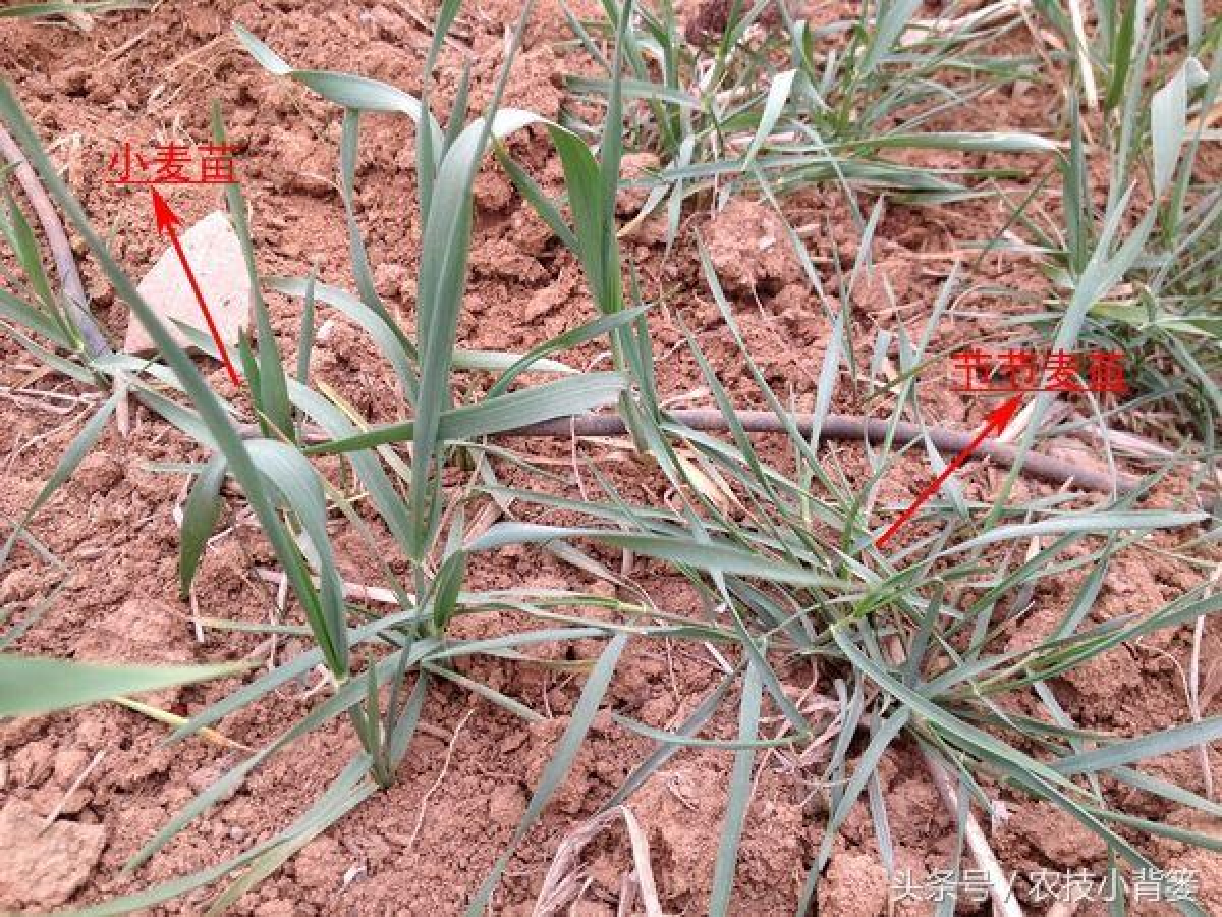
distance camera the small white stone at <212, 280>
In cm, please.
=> Its depth is about 60.5 centimetres.
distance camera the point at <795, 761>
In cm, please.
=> Its depth is about 52.7 centimetres.
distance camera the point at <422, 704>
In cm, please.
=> Its depth is about 52.8 centimetres.
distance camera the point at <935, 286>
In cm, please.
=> Its depth is about 66.3 centimetres.
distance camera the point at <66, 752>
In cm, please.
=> Its depth is about 50.6 centimetres.
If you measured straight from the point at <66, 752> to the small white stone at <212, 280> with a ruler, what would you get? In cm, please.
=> roughly 18.5 centimetres
